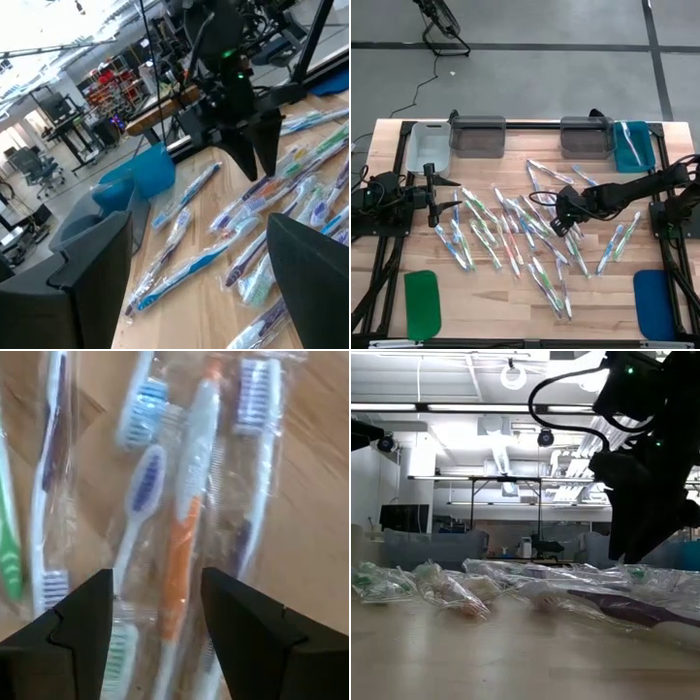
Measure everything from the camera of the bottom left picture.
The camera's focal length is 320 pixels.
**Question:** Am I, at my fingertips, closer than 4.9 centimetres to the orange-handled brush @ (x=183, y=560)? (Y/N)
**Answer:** Y

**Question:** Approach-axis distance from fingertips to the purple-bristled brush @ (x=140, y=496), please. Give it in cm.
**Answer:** 3.2 centimetres

